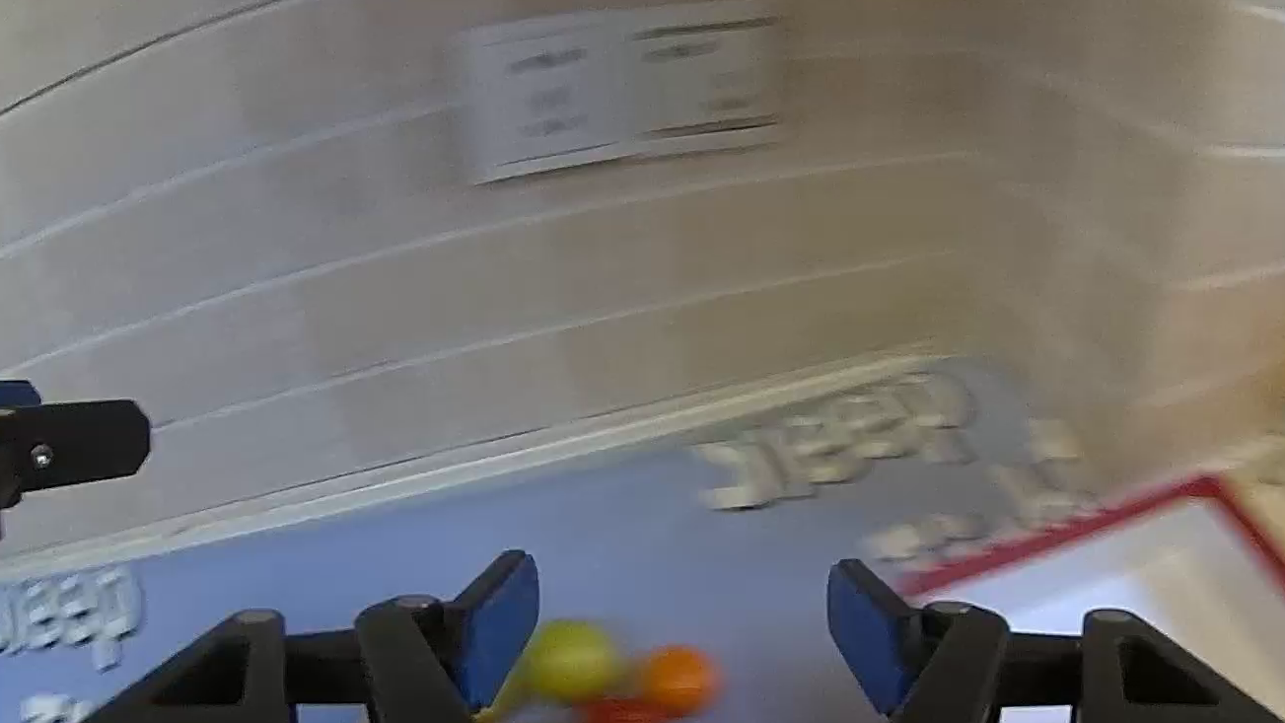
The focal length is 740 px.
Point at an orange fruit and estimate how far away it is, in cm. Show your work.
Pixel: (679, 680)
Edges: (638, 681), (719, 681)
Size in the image = 719 - 638 = 81 px
Physical size ~ 4.0 cm
Depth = focal length * physical size / size in the image = 740 * 4.0 / 81 = 36.5 cm
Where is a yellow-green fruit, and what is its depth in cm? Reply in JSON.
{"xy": [575, 662], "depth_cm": 34.8}
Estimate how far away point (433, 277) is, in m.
0.397
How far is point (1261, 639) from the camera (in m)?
0.318
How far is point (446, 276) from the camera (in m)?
0.400
